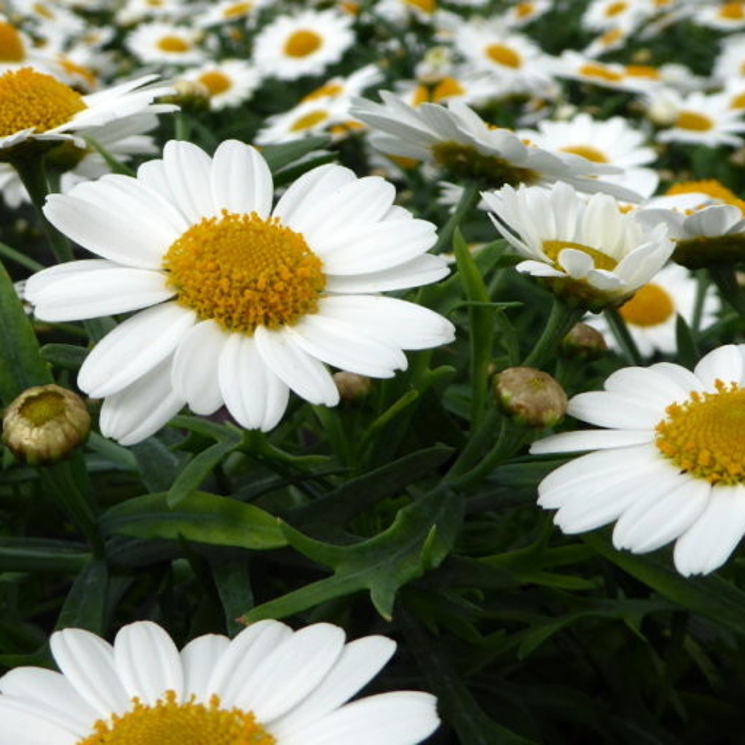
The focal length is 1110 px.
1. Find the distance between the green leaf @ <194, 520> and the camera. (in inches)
About 4.4 inches
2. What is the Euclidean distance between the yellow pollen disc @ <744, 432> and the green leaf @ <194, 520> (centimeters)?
About 5.2 centimeters
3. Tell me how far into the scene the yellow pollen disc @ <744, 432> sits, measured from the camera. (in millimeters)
About 101 millimeters
